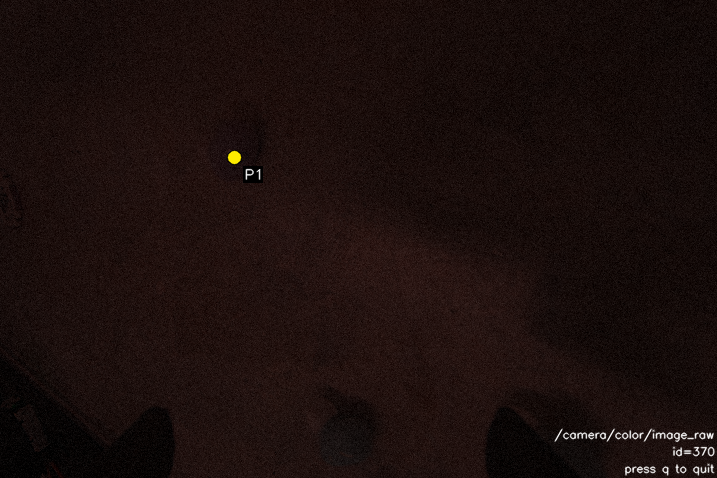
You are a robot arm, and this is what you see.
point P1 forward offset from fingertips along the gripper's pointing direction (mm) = 72
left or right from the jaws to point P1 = left
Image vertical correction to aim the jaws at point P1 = up
